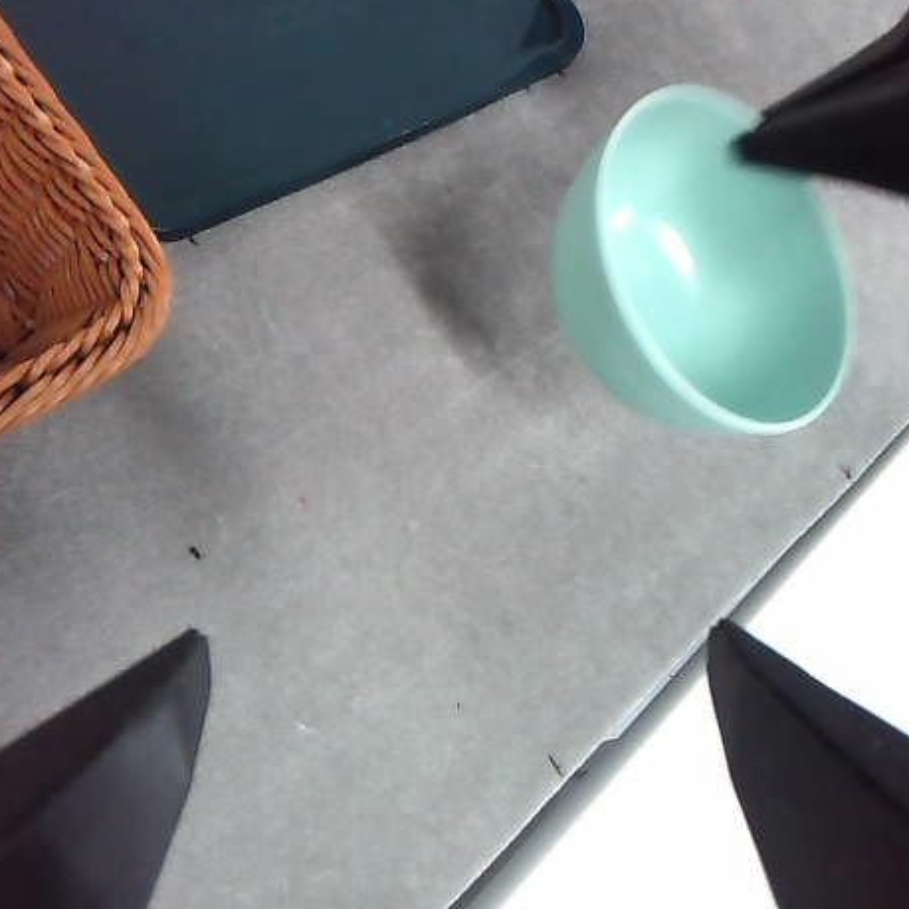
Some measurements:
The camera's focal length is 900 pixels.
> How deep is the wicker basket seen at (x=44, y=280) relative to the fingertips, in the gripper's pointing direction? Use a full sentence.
Only counting the approach direction, the wicker basket is forward of the fingertip plane by 19.2 centimeters.
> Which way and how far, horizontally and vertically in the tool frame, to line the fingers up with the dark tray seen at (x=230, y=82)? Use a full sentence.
The sideways and vertical offset from the gripper's axis to the dark tray seen at (x=230, y=82) is 9.7 centimeters left and 7.7 centimeters up.
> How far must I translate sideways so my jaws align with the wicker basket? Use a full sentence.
The left-right offset of the wicker basket with respect to the end effector is 13.9 centimeters left.
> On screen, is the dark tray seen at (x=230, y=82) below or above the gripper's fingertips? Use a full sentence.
The dark tray seen at (x=230, y=82) appears above the gripper's fingertips in the photo.
